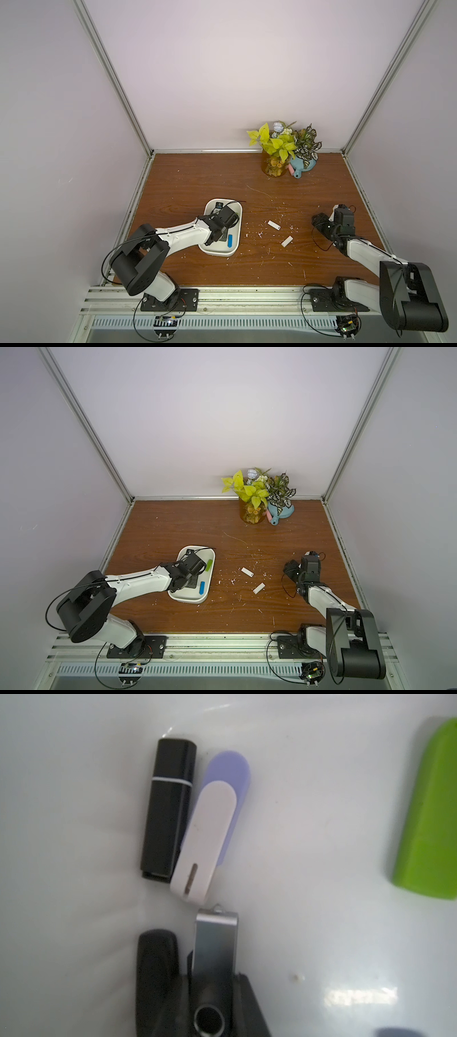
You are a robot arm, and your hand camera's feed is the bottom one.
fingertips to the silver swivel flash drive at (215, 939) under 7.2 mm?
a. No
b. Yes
a
